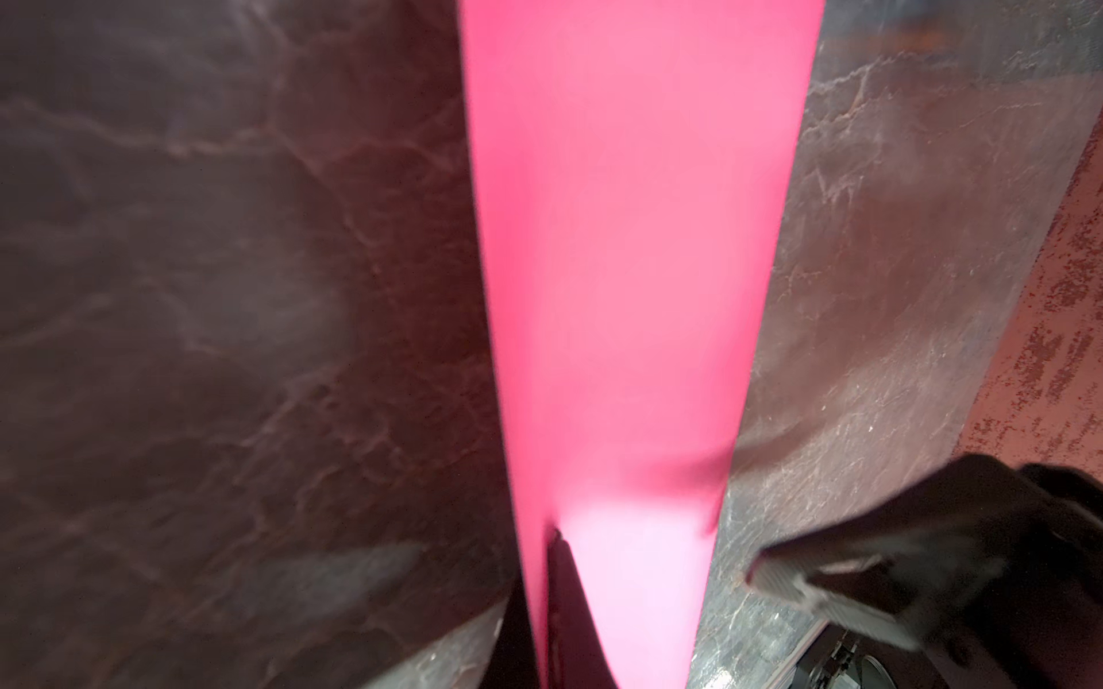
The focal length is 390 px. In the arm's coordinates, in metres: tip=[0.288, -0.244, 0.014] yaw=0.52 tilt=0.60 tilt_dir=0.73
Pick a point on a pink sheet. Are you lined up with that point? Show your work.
Pink sheet: pixel (637, 104)
Spot straight below the gripper: (541, 551)
Gap right in the image ≈ 0.020 m
Gap up in the image ≈ 0.095 m
Image right, in the arm's axes = (cos(yaw), sin(yaw)) = (cos(0.52), sin(0.52)) = (0.868, 0.497)
Image up, in the arm's axes = (-sin(yaw), cos(yaw)) = (-0.497, 0.868)
Move = gap right × image right + gap up × image up = 0.020 × (0.868, 0.497) + 0.095 × (-0.497, 0.868) = (-0.030, 0.092) m
New position = tip + move = (0.288, -0.244) + (-0.030, 0.092) = (0.258, -0.152) m
Distance to move = √((-0.030)² + 0.092²) = 0.097 m
Lined up (within 0.02 m)? 0.097 ≥ 0.02, so no
